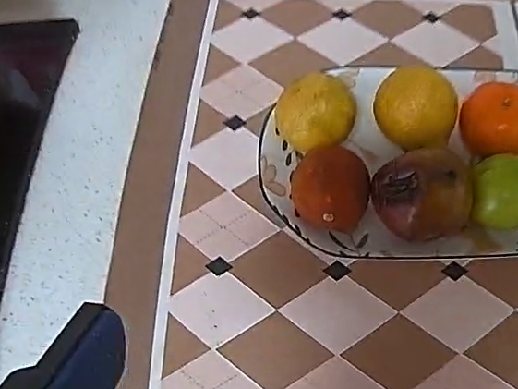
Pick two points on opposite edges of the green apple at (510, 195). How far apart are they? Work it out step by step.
Real size ≈ 5.0 cm
Edges: (510, 154), (510, 229)
Size in pixels = 229 − 154 = 75 px
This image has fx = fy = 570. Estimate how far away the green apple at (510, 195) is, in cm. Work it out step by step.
Depth = focal length × real size ÷ size in pixels = 570 × 5.0 ÷ 75 = 38.0 cm
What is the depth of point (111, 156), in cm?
42.9
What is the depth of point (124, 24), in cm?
50.2
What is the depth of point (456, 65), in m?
0.481
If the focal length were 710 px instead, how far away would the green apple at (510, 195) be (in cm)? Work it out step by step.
Depth = focal length × real size ÷ size in pixels = 710 × 5.0 ÷ 75 = 47.3 cm
